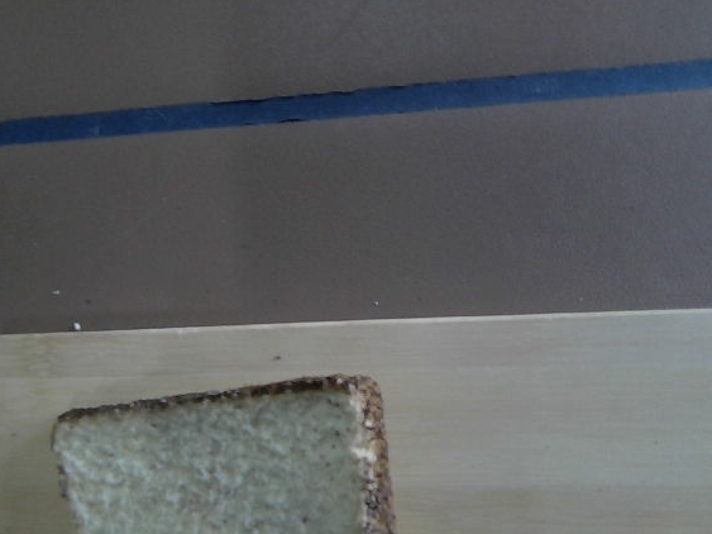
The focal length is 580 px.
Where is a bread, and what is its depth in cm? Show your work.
Pixel: (220, 502)
Endpoints: (74, 519), (391, 481)
Size in pixels = √((391 − 74)² + (519 − 481)²) = 319 px
Actual size ≈ 9.7 cm
Distance from the camera = focal length × actual size ÷ size in pixels = 580 × 9.7 ÷ 319 = 17.6 cm
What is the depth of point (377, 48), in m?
0.219
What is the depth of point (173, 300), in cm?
22.2
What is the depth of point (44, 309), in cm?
22.8
